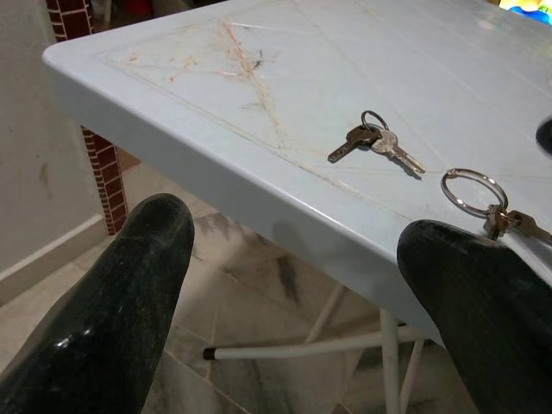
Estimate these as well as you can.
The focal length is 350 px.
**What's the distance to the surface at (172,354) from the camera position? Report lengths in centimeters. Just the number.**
80.6

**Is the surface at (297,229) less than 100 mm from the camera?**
no

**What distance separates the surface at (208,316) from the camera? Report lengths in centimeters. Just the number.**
86.7

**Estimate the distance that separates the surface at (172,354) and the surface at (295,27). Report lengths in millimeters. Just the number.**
737

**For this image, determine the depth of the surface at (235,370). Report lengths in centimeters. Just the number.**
80.5

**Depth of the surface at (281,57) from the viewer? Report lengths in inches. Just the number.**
12.3

